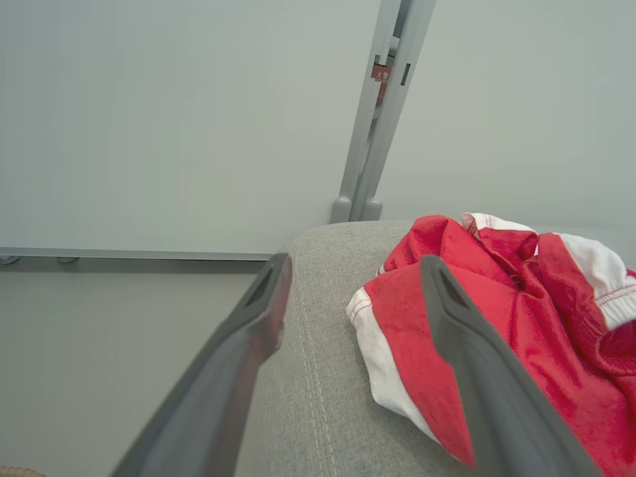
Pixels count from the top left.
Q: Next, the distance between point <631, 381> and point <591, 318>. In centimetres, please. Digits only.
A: 3.9
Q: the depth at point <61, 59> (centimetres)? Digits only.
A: 46.7
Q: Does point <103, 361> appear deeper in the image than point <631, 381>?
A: Yes
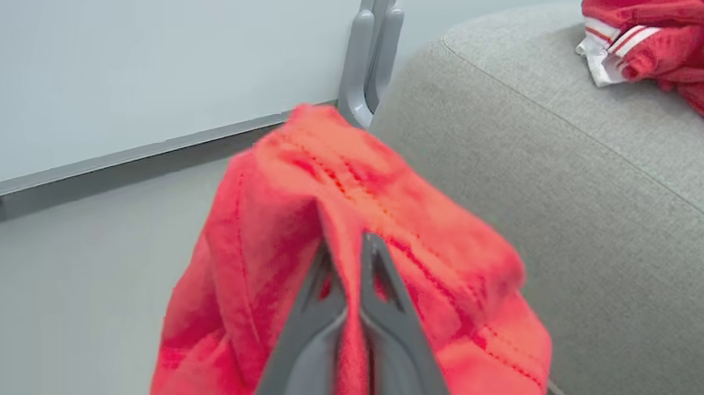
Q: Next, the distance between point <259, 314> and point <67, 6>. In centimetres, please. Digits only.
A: 49.6
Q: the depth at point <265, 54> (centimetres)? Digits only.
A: 65.4
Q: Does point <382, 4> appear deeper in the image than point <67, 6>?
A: Yes
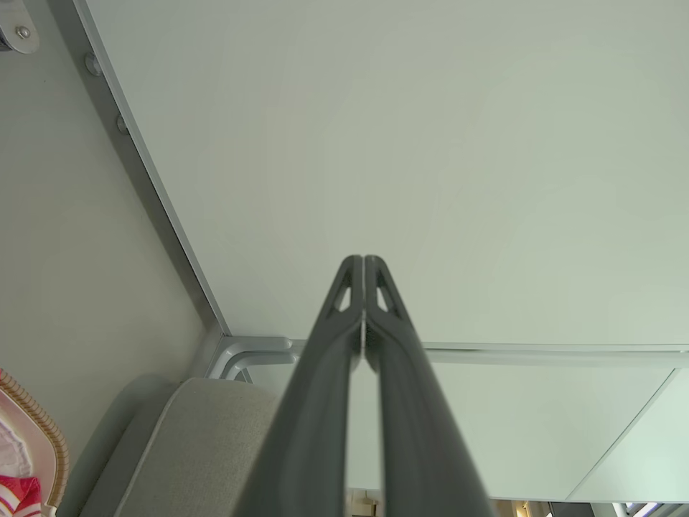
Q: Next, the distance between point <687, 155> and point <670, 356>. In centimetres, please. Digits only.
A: 54.7
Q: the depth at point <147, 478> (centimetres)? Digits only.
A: 53.6
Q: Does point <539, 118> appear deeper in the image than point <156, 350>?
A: No
